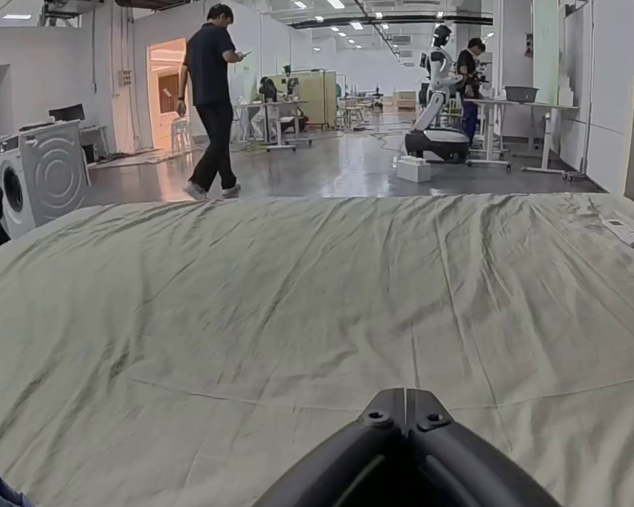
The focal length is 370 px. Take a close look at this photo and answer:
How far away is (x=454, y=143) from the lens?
3668mm

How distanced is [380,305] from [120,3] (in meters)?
8.003

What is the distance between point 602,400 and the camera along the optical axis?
0.277 metres

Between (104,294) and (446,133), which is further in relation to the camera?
(446,133)

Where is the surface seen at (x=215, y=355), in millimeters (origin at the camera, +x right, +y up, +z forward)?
(-130, -125, 448)

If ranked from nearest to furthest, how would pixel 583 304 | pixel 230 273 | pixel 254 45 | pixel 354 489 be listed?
pixel 354 489 < pixel 583 304 < pixel 230 273 < pixel 254 45

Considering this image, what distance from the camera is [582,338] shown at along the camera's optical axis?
367mm

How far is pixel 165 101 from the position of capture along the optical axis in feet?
23.335

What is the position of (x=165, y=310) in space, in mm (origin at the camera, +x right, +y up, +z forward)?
(-239, -88, 555)

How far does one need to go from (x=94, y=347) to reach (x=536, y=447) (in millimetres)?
553

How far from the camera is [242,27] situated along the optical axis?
21.849 feet

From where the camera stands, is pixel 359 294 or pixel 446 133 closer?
pixel 359 294

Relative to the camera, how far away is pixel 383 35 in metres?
6.319

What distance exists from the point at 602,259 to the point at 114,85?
8.202 m

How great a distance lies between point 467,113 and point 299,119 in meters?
3.358

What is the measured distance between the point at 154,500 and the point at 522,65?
6070mm

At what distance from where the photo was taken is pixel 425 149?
3.748 meters

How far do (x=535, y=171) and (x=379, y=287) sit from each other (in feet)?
11.888

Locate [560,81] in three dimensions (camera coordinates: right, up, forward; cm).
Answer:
(233.0, 173.3, 283.5)

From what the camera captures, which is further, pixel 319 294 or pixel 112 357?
pixel 319 294

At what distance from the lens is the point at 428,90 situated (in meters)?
3.721

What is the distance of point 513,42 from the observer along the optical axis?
14.479 ft

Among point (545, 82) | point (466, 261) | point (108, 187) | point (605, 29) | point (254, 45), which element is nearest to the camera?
point (466, 261)
